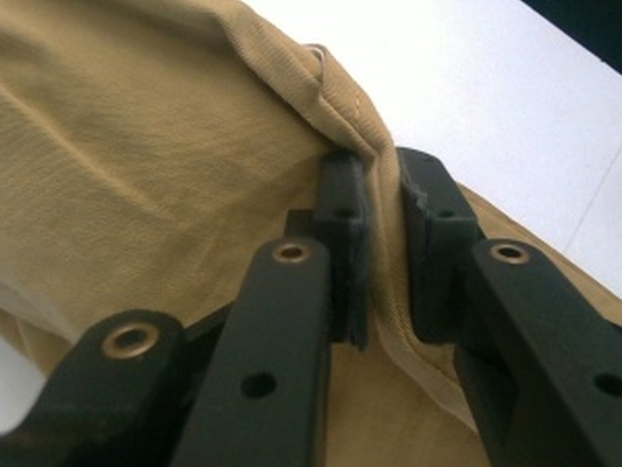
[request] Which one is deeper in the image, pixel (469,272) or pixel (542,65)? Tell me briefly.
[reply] Pixel (542,65) is more distant.
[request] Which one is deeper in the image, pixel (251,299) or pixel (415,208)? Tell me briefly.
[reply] My answer is pixel (415,208).
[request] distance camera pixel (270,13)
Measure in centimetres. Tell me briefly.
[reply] Somewhere near 28.8cm.
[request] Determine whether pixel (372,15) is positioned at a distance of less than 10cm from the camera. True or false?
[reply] False
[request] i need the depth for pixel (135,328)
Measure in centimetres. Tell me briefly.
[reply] The camera is 6.8cm from pixel (135,328).
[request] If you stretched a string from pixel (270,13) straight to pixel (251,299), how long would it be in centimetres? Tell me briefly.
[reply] Around 26.6cm.
